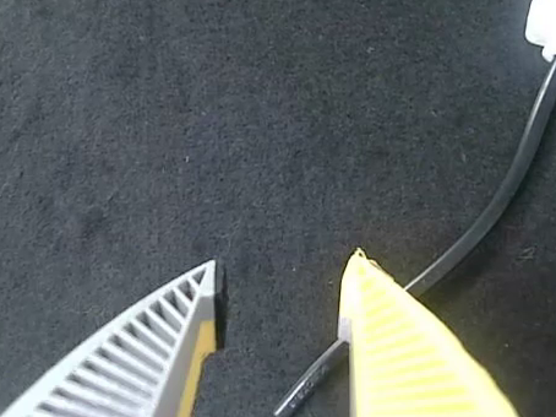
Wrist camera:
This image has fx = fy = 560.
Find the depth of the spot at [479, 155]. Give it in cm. It's about 17.5 cm away.
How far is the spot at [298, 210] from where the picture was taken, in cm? It's roughly 18.4 cm from the lens.
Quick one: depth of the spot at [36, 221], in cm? It's about 20.7 cm away.
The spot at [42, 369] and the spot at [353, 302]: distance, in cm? Straight line: 12.3 cm.
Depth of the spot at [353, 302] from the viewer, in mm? It's about 120 mm away.
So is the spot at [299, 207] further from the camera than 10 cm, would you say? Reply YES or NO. YES
